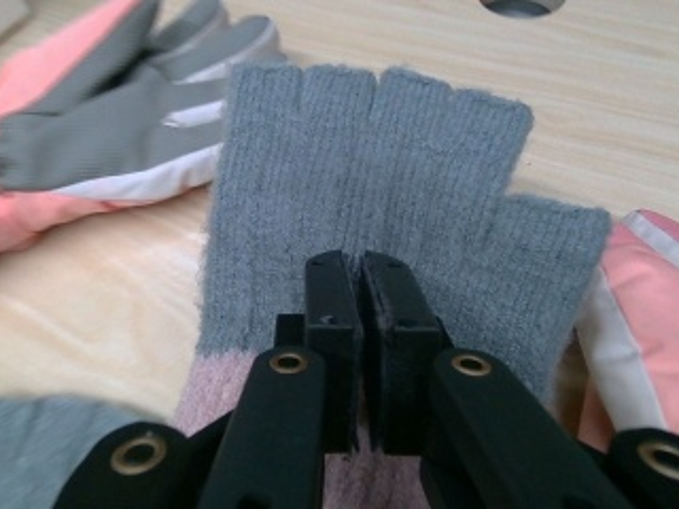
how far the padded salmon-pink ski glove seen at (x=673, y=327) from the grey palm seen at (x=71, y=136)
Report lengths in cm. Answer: 22.4
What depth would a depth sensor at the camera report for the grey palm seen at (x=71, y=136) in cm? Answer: 19.0
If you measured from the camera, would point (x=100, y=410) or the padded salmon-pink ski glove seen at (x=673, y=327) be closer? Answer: padded salmon-pink ski glove seen at (x=673, y=327)
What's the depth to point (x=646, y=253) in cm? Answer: 14.7
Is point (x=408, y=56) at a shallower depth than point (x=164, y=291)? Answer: no
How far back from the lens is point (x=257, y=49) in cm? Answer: 22.6
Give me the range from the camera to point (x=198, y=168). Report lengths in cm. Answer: 19.8
